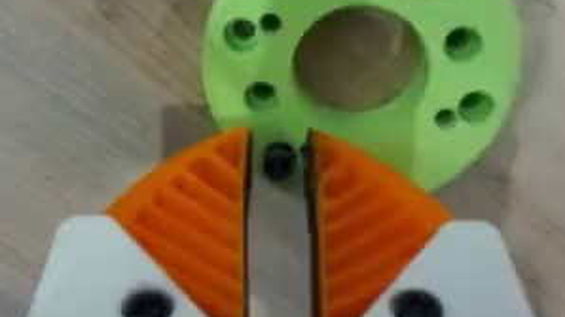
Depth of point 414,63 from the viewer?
Approx. 8.2 inches

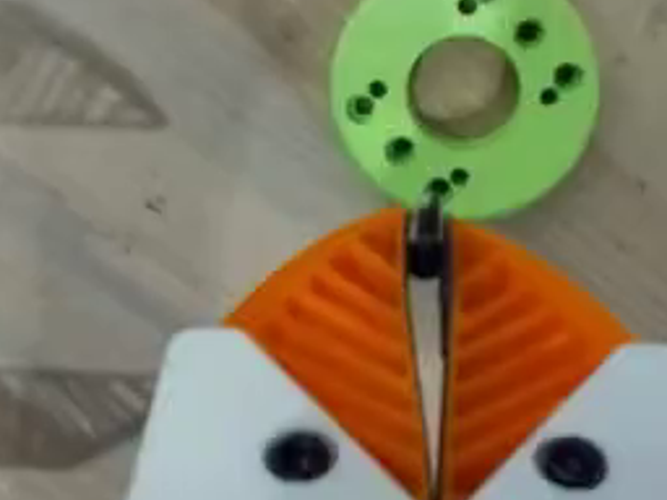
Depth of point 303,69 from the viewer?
Approx. 13.0 inches

